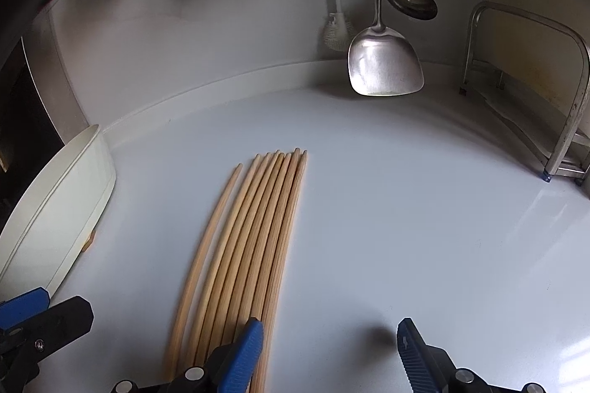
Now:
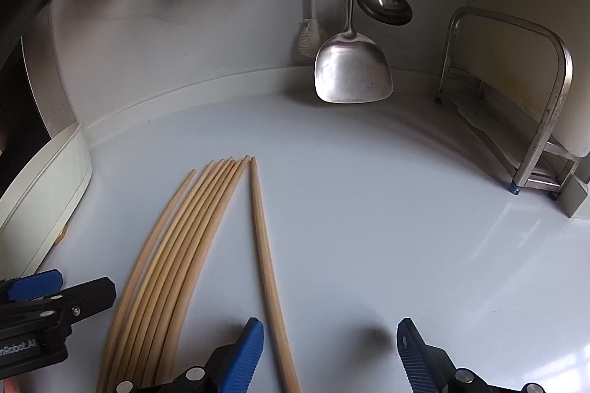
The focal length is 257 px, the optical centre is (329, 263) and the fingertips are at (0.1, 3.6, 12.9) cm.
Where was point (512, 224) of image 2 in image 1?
[542, 210]
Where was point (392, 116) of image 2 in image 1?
[427, 108]
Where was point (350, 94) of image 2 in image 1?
[385, 86]
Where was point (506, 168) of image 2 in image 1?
[538, 158]
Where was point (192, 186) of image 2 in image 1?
[241, 181]
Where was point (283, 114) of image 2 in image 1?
[318, 107]
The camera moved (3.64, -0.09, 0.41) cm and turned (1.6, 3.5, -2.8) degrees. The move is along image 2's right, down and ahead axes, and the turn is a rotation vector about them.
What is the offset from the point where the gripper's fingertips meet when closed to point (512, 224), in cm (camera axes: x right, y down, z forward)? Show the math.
In image 1: (542, 210)
Lens distortion: too large to triangulate
Estimated depth ≈ 17.1 cm
Right of the camera ≈ 15.1 cm
Down from the camera ≈ -3.2 cm
From the fingertips = (right, down, depth) − fingertips = (15.1, -3.2, 17.1) − (0.1, 3.6, 12.9) = (15.0, -6.8, 4.2) cm
Is that point where the fingertips would close? no
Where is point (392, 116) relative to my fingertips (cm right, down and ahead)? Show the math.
In image 1: (427, 108)
Lens distortion: too large to triangulate
Estimated depth ≈ 26.5 cm
Right of the camera ≈ 7.5 cm
Down from the camera ≈ -17.6 cm
From the fingertips = (right, down, depth) − fingertips = (7.5, -17.6, 26.5) − (0.1, 3.6, 12.9) = (7.4, -21.2, 13.6) cm
Is that point where the fingertips would close? no
